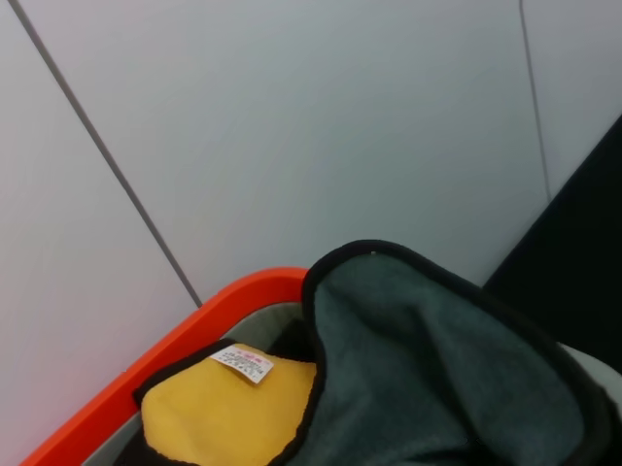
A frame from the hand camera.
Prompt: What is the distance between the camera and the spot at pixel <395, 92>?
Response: 49 cm

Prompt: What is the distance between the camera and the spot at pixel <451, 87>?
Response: 53 cm

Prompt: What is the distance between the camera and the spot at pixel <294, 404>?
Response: 38 cm

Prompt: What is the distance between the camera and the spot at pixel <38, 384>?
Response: 37 cm

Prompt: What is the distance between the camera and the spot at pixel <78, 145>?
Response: 35 cm

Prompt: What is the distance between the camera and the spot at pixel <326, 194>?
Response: 48 cm

